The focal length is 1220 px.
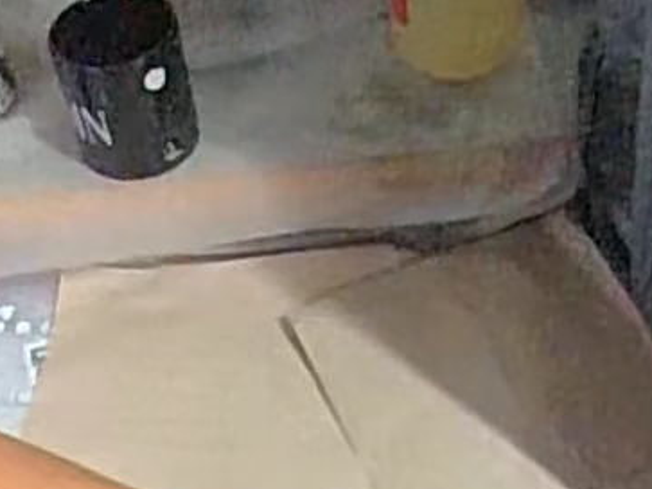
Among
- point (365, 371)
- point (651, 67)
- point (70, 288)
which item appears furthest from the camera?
point (70, 288)

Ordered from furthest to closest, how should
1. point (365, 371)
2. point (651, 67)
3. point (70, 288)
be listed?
point (70, 288) → point (365, 371) → point (651, 67)

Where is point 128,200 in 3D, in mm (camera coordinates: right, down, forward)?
(-135, -30, 828)

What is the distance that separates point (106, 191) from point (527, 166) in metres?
0.282

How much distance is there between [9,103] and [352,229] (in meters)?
0.259

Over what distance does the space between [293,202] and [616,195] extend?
0.212 metres

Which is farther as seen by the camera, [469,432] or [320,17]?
[320,17]

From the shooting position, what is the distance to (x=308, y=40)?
2.965ft

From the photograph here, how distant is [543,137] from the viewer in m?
0.784

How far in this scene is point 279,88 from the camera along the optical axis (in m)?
0.877

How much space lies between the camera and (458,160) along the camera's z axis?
803mm

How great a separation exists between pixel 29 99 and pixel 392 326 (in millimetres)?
302

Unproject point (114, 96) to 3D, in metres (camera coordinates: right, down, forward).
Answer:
(-0.135, -0.094, 0.772)

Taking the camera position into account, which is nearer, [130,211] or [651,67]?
[651,67]

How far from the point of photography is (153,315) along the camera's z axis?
0.889 m

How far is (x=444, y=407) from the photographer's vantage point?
0.782 metres

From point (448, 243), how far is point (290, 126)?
0.140 meters

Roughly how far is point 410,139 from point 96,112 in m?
0.208

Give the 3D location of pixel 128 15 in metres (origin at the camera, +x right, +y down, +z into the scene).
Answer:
(-0.125, -0.145, 0.767)

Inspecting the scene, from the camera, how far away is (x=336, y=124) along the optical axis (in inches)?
33.73

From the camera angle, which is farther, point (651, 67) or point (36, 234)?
point (36, 234)

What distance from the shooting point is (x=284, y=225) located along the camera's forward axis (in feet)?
2.711

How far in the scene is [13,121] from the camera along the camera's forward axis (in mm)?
853
